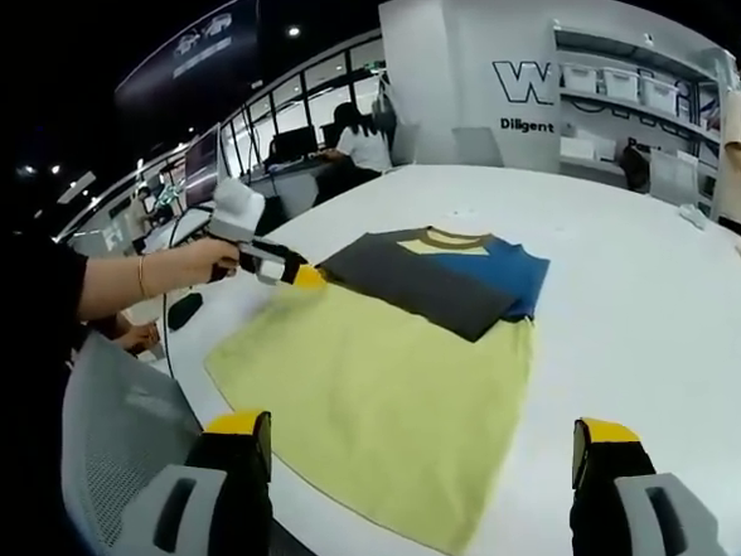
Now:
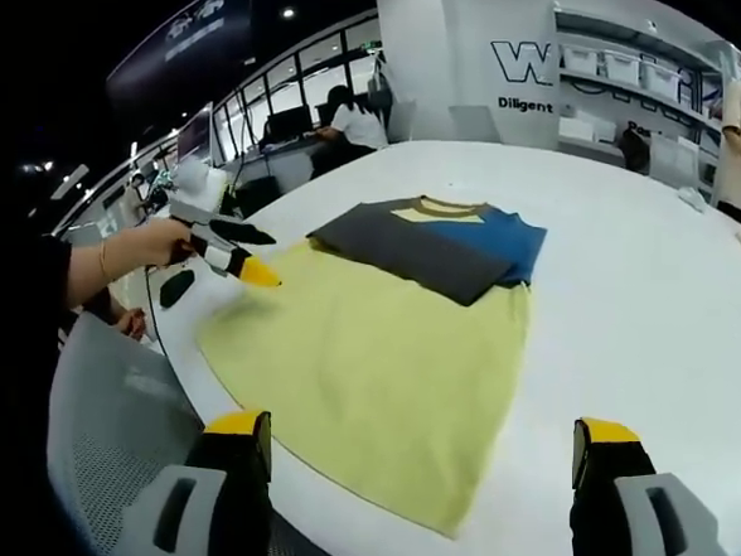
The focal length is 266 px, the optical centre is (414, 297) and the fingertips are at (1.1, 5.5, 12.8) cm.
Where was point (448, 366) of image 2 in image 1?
[455, 399]
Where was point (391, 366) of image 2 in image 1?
[400, 399]
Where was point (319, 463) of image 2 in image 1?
[331, 489]
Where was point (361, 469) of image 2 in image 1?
[371, 495]
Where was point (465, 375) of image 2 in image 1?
[471, 408]
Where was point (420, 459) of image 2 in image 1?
[428, 486]
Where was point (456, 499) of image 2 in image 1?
[463, 524]
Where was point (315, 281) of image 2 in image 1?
[324, 312]
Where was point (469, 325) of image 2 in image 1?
[475, 361]
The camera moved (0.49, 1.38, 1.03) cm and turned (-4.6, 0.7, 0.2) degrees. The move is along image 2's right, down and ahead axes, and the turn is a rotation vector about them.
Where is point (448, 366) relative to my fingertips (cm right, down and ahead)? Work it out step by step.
Same point in image 1: (455, 399)
Lens distortion: small
Corrected for the turn = (455, 399) rotated by (4.6, -0.7, -0.2) degrees = (451, 375)
Shift in y = 375 - 366 = 9 px, too small to triangulate
Depth by eye ≈ 21.5 cm
Right of the camera = (x - centre x) * depth / focal length = (448 - 414) * 21.5 / 266 = 2.7 cm
Down from the camera = (y - centre y) * depth / focal length = (366 - 297) * 21.5 / 266 = 5.6 cm
Offset = (right, down, depth) - fingertips = (2.7, 5.6, 21.5) - (1.1, 5.5, 12.8) = (1.6, 0.1, 8.7) cm
Would the fingertips close on that exact spot? no
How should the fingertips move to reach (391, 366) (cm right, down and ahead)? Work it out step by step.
Same point in image 1: (400, 399)
Lens distortion: small
Corrected for the turn = (400, 399) rotated by (4.6, -0.7, -0.2) degrees = (397, 375)
Shift in y = 375 - 366 = 9 px, too small to triangulate
Depth by eye ≈ 22.1 cm
Right of the camera = (x - centre x) * depth / focal length = (391 - 414) * 22.1 / 266 = -1.9 cm
Down from the camera = (y - centre y) * depth / focal length = (366 - 297) * 22.1 / 266 = 5.7 cm
Offset = (right, down, depth) - fingertips = (-1.9, 5.7, 22.1) - (1.1, 5.5, 12.8) = (-3.0, 0.2, 9.3) cm
Would the fingertips close on that exact spot? no
